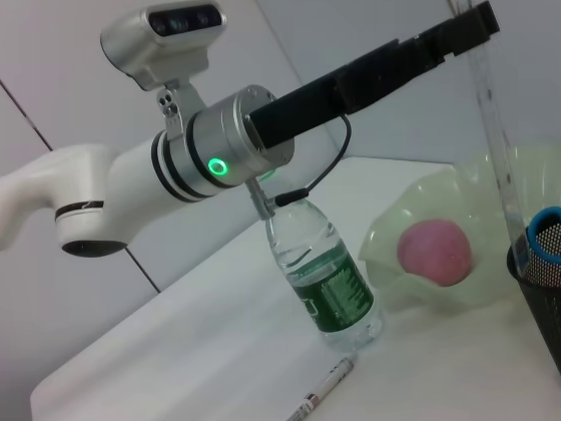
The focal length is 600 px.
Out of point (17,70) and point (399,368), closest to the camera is point (399,368).
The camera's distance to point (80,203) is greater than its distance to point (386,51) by 11.9 cm.
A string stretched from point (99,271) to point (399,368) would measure 53.7 cm.
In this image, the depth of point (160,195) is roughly 42.8 cm.
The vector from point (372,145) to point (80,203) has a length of 55.2 cm.
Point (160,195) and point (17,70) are 49.7 cm apart.
